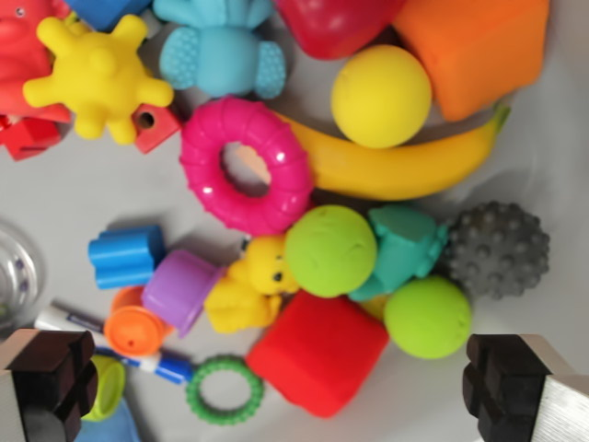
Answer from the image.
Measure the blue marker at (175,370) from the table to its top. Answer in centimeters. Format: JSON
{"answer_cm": 1.8}
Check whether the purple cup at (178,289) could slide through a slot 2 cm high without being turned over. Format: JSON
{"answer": false}
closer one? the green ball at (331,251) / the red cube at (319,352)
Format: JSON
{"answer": "green ball"}
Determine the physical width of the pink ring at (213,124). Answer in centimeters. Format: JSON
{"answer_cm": 9.2}
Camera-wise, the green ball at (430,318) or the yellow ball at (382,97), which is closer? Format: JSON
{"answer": "yellow ball"}
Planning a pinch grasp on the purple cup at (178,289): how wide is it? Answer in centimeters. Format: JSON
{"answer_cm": 3.9}
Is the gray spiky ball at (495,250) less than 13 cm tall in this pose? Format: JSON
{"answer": true}
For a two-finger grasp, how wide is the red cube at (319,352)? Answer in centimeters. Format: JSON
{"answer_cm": 7.5}
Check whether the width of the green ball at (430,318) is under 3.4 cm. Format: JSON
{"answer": false}
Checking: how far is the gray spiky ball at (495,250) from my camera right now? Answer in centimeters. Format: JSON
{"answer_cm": 30.2}
